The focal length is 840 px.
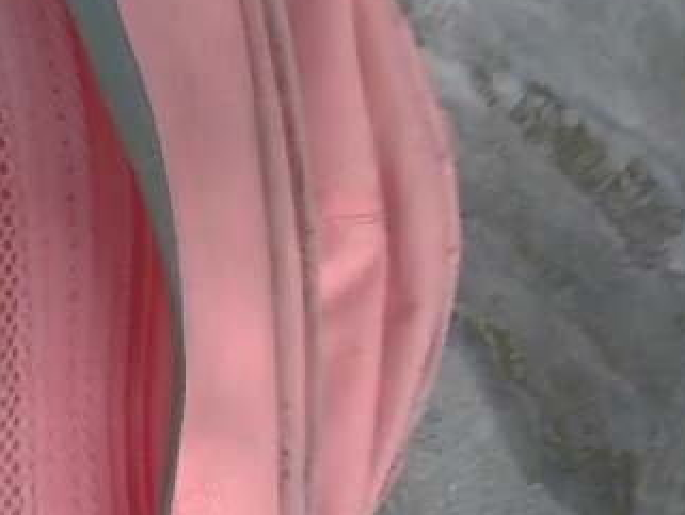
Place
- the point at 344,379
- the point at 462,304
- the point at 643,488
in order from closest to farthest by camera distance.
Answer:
the point at 344,379 → the point at 462,304 → the point at 643,488

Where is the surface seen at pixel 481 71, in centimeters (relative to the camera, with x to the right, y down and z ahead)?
(5.5, -7.5, 35.2)

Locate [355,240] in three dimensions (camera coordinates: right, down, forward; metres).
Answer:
(0.003, -0.004, 0.202)

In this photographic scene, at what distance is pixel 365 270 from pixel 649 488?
0.268 m

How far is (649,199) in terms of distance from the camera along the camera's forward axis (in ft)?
1.370

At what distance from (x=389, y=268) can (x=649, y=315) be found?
0.247 m

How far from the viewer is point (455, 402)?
1.099ft

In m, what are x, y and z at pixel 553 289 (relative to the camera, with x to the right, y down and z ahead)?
(0.090, 0.014, 0.374)

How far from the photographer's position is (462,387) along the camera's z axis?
338 millimetres

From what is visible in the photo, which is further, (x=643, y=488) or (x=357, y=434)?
(x=643, y=488)

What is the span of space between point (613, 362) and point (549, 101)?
121 mm

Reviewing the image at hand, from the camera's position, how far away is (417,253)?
0.209m

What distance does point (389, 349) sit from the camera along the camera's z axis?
0.690ft

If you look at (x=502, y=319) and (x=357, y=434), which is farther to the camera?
(x=502, y=319)

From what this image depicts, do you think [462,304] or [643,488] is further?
[643,488]

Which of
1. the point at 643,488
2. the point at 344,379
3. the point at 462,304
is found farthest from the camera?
the point at 643,488

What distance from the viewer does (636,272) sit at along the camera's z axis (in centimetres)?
41.0

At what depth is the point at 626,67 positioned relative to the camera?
410 mm

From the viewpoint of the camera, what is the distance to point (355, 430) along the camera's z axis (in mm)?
205

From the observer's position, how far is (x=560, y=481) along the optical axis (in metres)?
0.372

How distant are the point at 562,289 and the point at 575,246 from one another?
2.1 cm

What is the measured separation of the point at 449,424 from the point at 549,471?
64 mm

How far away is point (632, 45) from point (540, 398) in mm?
173
